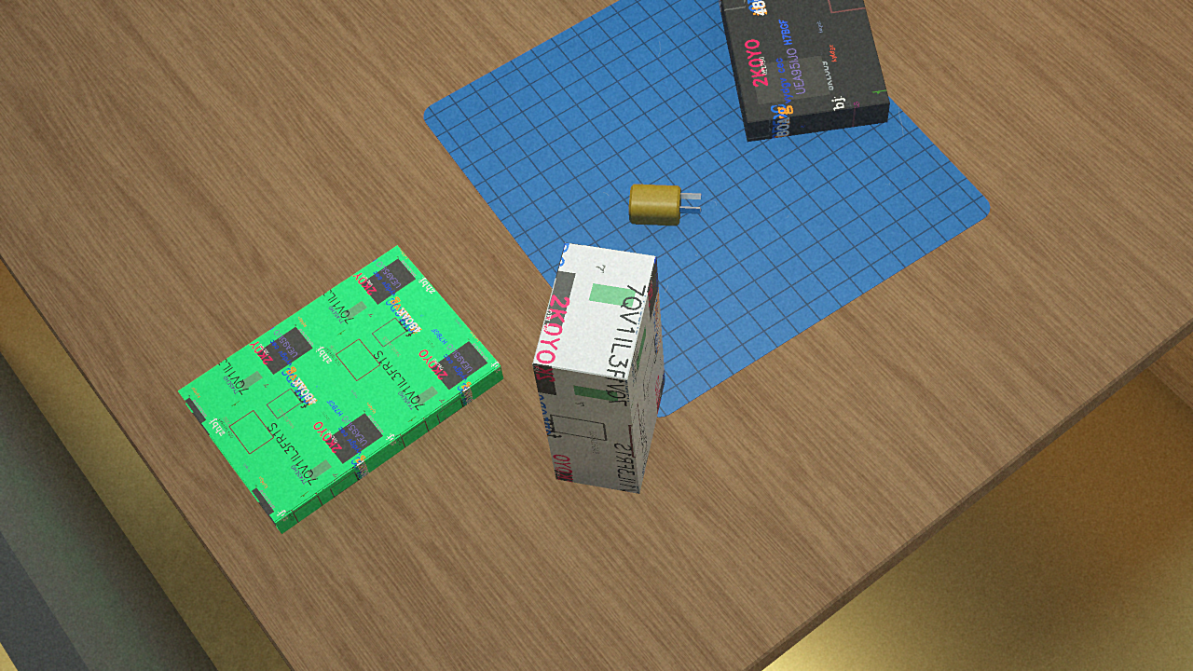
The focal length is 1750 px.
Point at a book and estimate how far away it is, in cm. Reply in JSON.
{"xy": [340, 388], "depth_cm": 130.4}
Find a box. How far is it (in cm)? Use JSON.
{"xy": [601, 366], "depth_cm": 111.8}
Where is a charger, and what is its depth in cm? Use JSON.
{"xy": [659, 204], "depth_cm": 135.9}
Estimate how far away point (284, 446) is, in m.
1.283
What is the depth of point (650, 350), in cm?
120.0
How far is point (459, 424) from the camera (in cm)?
130.7
